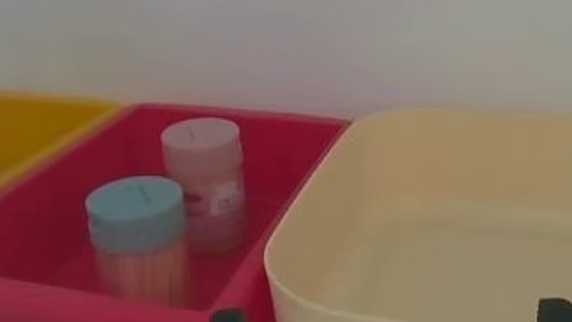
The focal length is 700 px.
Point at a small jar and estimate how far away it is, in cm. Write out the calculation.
Position in the image: (138, 220)
Opposite edges: (92, 243), (185, 239)
Size in pixels = sqrt((185 - 92)**2 + (243 - 239)**2) = 93 px
Actual size ~ 4.6 cm
Distance from the camera = focal length * actual size / size in pixels = 700 * 4.6 / 93 = 34.6 cm
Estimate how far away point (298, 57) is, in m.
0.540
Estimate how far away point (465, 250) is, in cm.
47.1
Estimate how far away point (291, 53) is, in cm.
54.1
